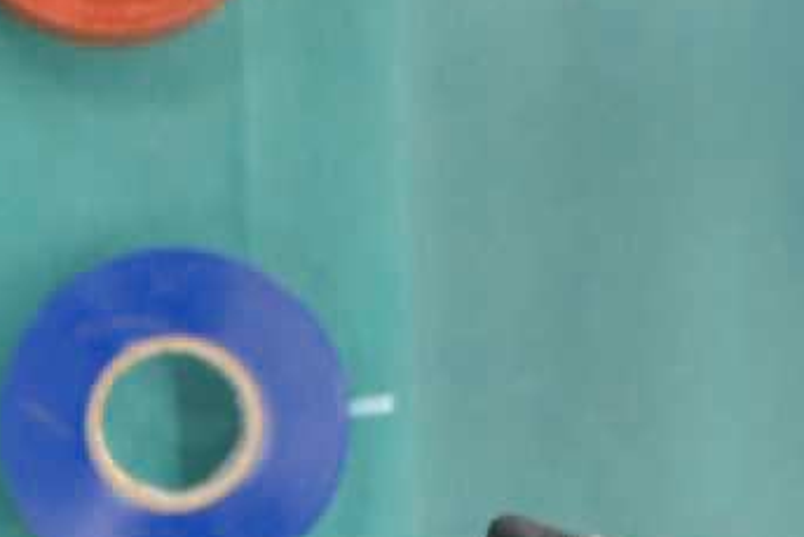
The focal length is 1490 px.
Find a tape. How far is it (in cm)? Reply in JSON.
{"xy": [127, 533], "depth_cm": 32.2}
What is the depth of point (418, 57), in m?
0.34
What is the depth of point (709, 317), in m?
0.36
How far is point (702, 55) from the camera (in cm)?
35.2
